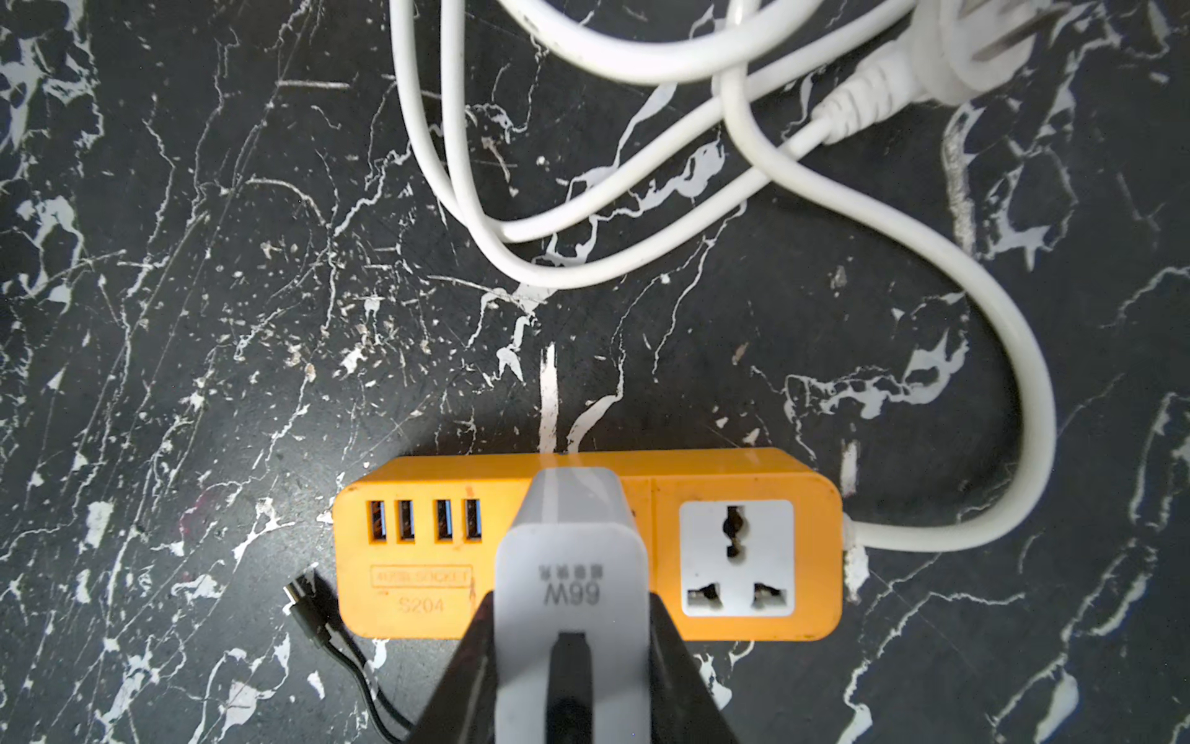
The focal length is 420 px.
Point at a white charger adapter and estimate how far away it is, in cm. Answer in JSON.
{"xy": [572, 535], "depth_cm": 7.5}
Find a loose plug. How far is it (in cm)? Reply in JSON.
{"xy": [302, 591], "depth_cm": 17.0}
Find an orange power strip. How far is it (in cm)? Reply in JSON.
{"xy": [424, 560], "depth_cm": 12.9}
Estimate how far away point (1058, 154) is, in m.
0.143
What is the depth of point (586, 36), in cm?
9.5
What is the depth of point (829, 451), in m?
0.154
